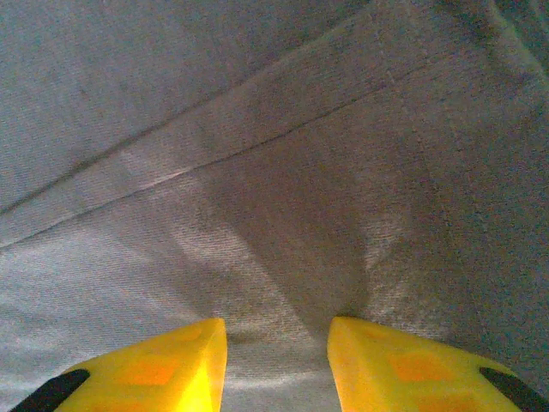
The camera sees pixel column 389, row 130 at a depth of 7.1 cm.
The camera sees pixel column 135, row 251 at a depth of 10.1 cm.
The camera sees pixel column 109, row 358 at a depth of 6.8 cm.
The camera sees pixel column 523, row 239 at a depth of 7.1 cm.
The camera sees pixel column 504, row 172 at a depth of 6.8 cm.
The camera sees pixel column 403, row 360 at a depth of 6.7 cm.
